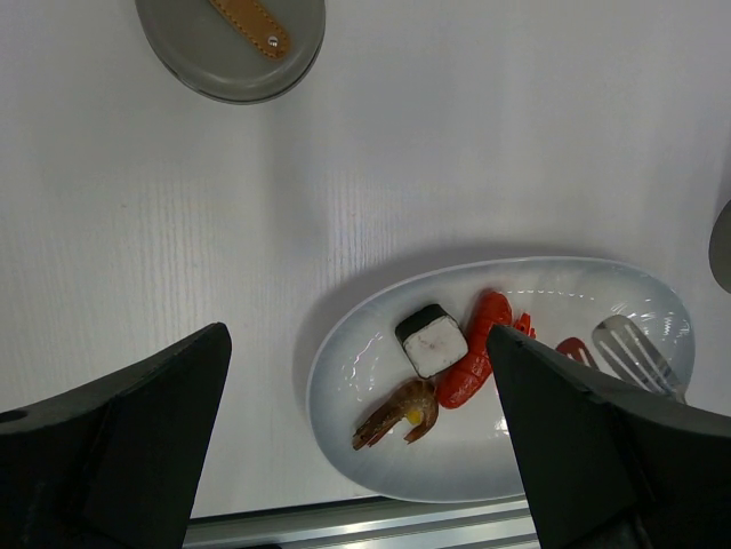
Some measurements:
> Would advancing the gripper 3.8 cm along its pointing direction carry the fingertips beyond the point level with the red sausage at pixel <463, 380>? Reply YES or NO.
NO
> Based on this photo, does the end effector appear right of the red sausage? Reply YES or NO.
NO
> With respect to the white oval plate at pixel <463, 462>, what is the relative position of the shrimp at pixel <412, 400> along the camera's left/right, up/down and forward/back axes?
Left: 4.3 cm / up: 5.7 cm / back: 2.3 cm
